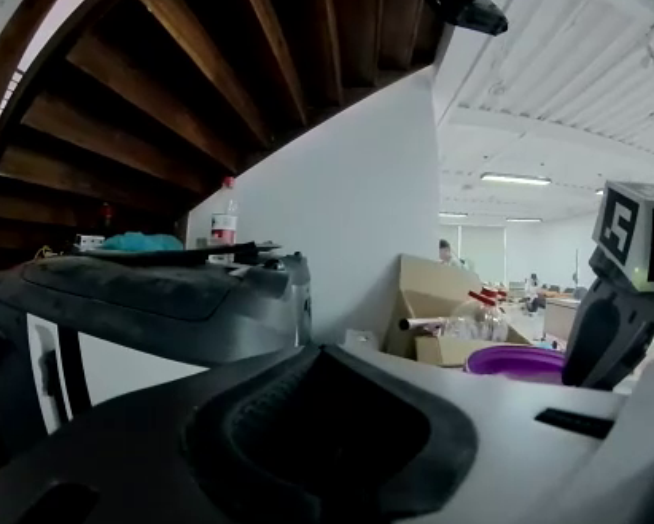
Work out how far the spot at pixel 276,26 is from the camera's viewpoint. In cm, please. About 67.2 cm
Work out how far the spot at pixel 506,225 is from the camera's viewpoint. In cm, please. About 490.1 cm
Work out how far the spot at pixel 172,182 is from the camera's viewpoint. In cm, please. About 117.2 cm
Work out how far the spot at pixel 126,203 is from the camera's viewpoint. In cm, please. About 107.6 cm
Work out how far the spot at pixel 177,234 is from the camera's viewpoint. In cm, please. About 159.8 cm
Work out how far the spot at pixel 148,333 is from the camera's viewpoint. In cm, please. About 23.8 cm
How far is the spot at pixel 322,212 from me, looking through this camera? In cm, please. About 147.3 cm
